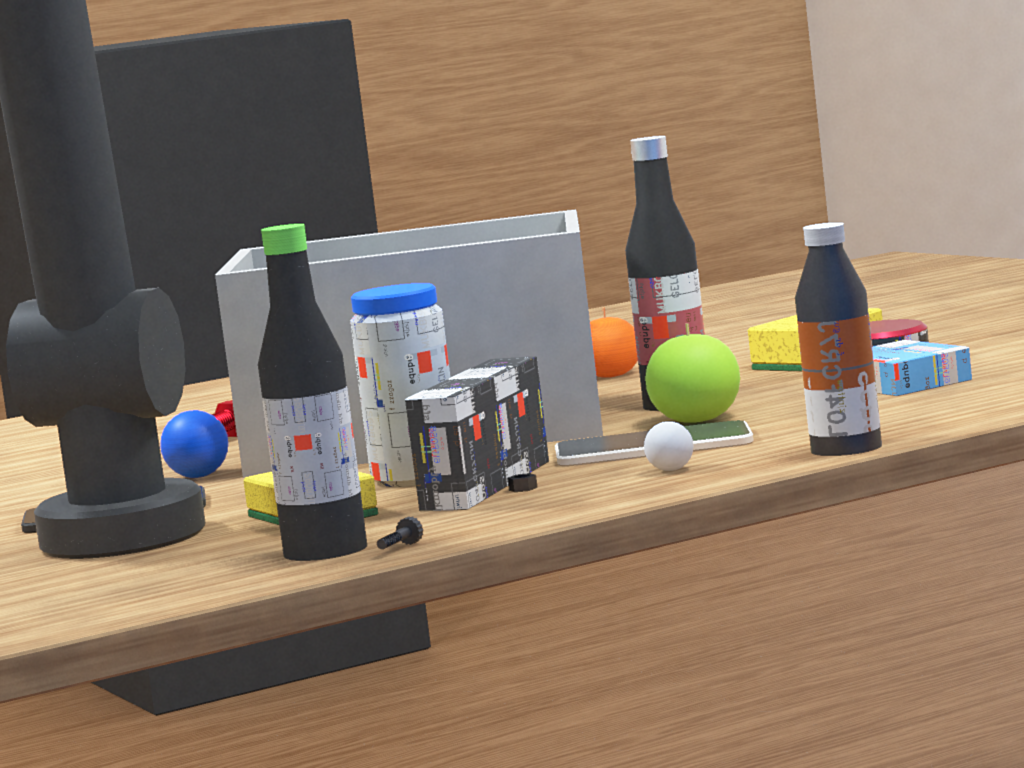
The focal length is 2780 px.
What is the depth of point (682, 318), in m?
2.367
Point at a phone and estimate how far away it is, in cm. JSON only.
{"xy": [636, 442], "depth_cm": 220.0}
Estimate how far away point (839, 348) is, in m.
2.074
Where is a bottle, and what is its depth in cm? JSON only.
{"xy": [659, 260], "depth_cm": 235.8}
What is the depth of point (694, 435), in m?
2.200
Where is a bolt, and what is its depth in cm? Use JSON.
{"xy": [403, 533], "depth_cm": 194.0}
